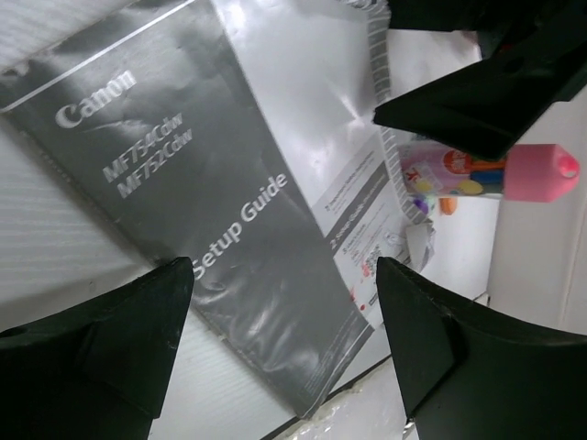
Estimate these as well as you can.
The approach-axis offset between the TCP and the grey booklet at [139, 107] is 36 mm.
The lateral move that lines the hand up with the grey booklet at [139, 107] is 52 mm left.
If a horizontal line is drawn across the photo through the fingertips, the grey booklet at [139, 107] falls above it.
